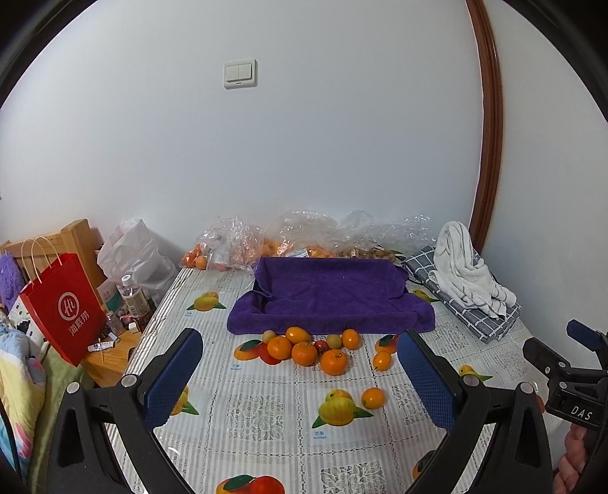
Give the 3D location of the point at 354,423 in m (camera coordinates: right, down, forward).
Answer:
(0.074, 0.220, 0.261)

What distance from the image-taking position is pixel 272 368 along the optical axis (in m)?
0.345

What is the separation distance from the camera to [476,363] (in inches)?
12.66

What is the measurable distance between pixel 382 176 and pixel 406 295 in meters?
0.353

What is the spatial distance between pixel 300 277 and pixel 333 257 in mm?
116

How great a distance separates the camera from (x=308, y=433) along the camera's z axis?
250 millimetres

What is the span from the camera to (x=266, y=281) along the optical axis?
1.698 ft

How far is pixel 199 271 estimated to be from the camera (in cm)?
58.1

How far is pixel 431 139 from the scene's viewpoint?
21.69 inches

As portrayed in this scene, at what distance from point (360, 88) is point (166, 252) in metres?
0.797

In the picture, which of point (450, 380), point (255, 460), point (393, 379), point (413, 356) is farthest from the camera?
point (393, 379)

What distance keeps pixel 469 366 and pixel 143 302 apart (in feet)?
2.501

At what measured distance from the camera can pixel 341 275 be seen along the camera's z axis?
0.571 metres

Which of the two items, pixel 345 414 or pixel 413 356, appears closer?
pixel 413 356

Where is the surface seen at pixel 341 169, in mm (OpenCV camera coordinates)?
(114, -262, 604)

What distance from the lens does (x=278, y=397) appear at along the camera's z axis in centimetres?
30.1

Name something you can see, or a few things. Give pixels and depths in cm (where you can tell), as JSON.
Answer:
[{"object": "purple towel tray", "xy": [331, 296], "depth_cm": 50.0}, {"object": "desk", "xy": [266, 414], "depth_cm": 27.3}, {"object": "red paper bag", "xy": [65, 308]}, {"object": "small bottle", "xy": [133, 296], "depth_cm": 48.1}]

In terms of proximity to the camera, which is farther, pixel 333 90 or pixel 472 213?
pixel 472 213
